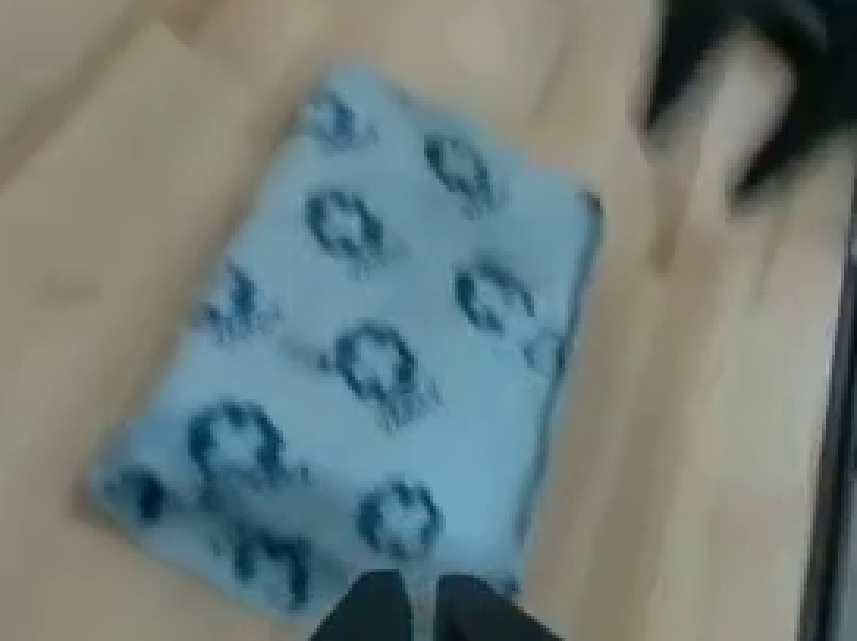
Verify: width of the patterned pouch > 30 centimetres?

Nope.

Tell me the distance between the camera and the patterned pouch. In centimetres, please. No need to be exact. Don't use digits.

Twenty-nine centimetres.

